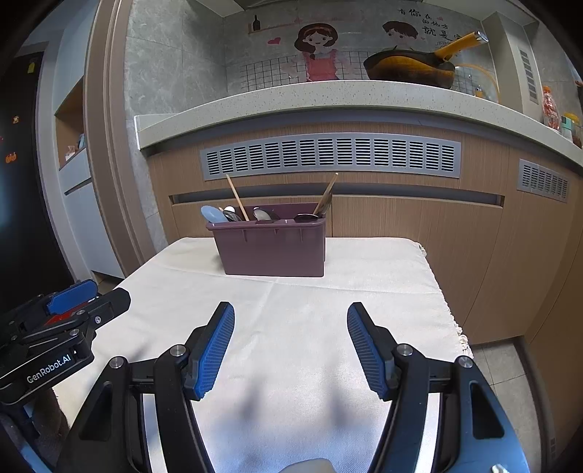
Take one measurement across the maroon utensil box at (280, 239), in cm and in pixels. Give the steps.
Physical size ≈ 18.2 cm
Endpoints: (214, 239), (325, 239)
Size in pixels = 325 − 214 = 111 px
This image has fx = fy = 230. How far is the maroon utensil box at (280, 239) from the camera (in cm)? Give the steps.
Distance from the camera = focal length × physical size / size in pixels = 230 × 18.2 / 111 = 37.7 cm
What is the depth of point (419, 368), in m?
0.061
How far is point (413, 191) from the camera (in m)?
0.415
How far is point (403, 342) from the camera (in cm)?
22.6
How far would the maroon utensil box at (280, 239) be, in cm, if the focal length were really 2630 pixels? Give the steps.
Distance from the camera = focal length × physical size / size in pixels = 2630 × 18.2 / 111 = 431.2 cm
